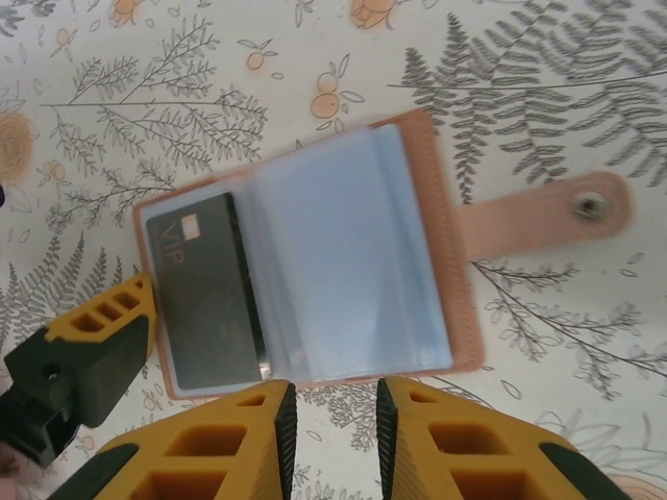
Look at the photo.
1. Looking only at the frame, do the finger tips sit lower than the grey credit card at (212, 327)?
Yes
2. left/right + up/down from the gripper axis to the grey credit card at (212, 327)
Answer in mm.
58 millimetres left, 46 millimetres down
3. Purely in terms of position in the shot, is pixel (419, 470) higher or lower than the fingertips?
Lower
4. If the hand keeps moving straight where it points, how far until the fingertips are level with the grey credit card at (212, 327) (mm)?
Approx. 88 millimetres
